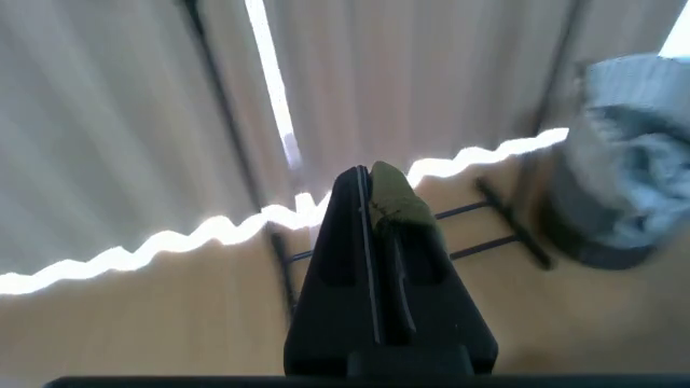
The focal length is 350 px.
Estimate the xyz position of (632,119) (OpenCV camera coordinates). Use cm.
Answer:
(87.2, -22.2, 105.0)

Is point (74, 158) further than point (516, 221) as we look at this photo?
No

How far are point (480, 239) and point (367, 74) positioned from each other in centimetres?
61.5

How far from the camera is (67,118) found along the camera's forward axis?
867mm

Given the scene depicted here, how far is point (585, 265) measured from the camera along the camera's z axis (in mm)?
1000

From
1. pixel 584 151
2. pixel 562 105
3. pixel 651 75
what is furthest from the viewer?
pixel 562 105

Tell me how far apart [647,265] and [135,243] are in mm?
1569

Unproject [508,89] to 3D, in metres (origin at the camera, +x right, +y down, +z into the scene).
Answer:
(0.552, -0.343, 1.168)

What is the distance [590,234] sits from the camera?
2.943 feet

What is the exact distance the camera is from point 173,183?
1073 millimetres

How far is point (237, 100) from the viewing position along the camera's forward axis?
963 millimetres

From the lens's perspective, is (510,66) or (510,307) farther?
(510,66)

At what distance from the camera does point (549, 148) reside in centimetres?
128.4

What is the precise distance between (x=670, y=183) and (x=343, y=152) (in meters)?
0.789

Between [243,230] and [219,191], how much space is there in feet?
0.587

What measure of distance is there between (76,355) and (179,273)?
0.336m

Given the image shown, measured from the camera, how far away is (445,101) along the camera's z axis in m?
1.135

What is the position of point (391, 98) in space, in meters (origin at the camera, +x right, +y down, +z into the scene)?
(0.150, -0.285, 1.064)

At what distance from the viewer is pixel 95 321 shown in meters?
1.049

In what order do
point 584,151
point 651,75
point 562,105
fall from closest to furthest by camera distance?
point 584,151, point 651,75, point 562,105

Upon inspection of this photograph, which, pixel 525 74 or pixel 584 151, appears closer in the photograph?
pixel 584 151

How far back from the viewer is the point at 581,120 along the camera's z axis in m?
0.827

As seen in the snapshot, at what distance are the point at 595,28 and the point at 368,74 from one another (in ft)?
2.478
